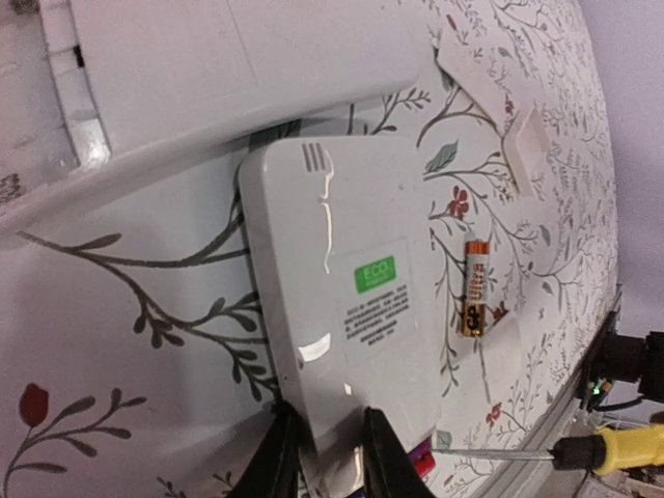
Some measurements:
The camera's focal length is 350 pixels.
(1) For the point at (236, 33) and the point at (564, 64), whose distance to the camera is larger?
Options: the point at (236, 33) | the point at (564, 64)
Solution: the point at (564, 64)
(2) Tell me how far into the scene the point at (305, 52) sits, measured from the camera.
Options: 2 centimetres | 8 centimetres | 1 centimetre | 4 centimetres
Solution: 8 centimetres
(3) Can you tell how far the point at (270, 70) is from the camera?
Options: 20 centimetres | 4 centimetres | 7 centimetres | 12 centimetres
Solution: 7 centimetres
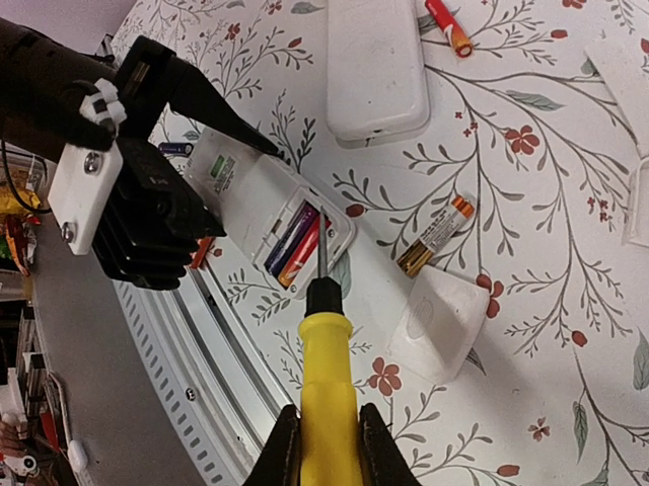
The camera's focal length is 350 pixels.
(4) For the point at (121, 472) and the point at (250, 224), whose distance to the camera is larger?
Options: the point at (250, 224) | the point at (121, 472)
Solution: the point at (121, 472)
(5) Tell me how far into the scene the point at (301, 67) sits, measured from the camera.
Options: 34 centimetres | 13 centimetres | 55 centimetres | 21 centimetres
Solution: 21 centimetres
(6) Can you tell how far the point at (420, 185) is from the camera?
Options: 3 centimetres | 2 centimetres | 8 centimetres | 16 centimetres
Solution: 16 centimetres
